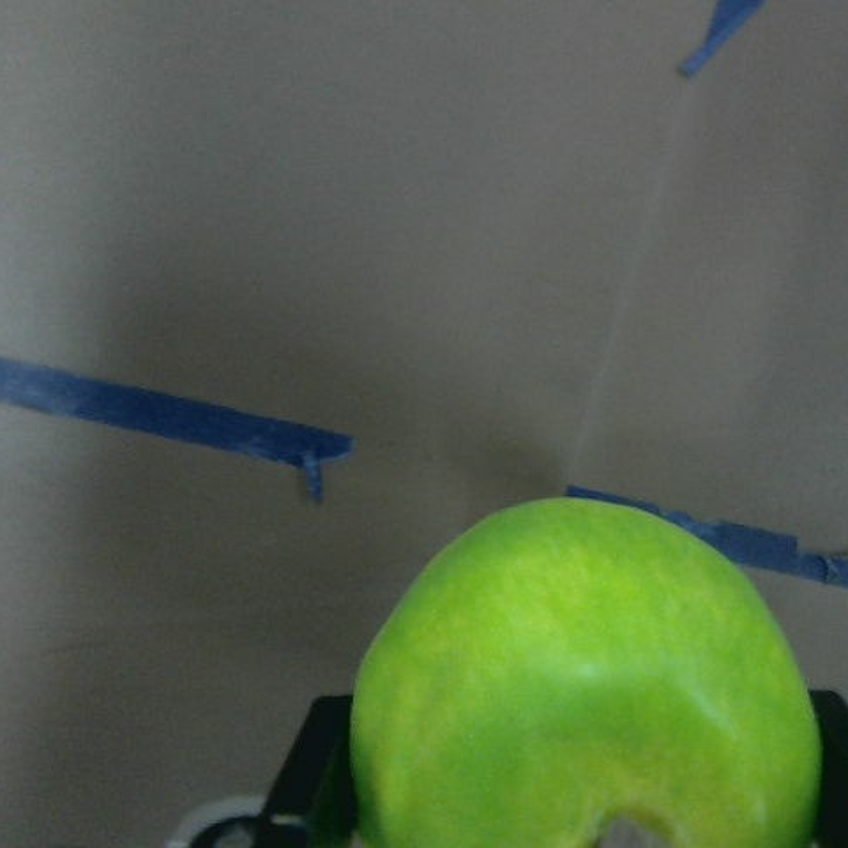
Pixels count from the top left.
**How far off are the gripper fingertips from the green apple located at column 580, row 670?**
1.7 inches.

